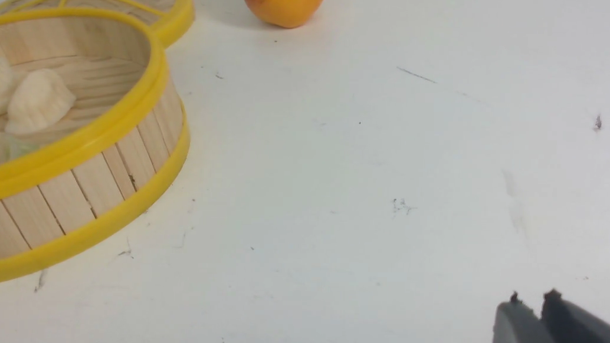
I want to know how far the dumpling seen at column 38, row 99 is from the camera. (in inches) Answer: Along the camera's viewing axis, the dumpling seen at column 38, row 99 is 14.0 inches out.
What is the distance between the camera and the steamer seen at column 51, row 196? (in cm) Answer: The depth of the steamer seen at column 51, row 196 is 28.5 centimeters.
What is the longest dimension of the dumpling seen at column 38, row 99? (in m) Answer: The real-world length of the dumpling seen at column 38, row 99 comes to approximately 0.051 meters.
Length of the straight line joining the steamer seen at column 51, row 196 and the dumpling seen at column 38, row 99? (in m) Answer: distance from the steamer seen at column 51, row 196 to the dumpling seen at column 38, row 99 is roughly 0.108 meters
